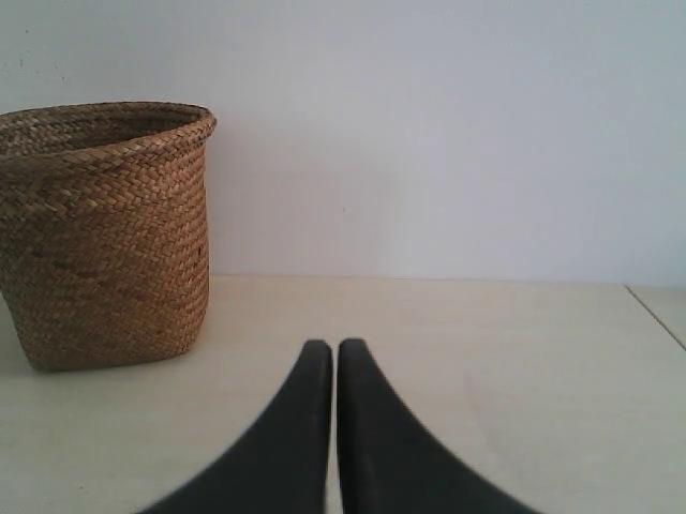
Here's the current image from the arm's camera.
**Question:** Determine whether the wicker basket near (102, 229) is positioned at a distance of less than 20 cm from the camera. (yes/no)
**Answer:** no

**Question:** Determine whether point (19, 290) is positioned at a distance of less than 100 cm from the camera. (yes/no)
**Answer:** yes

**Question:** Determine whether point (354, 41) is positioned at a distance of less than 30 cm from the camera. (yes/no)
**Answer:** no

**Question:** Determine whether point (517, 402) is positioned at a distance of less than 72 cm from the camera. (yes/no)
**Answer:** yes

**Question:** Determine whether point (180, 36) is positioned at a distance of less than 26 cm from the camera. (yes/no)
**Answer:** no

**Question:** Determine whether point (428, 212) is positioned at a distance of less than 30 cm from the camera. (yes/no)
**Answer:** no

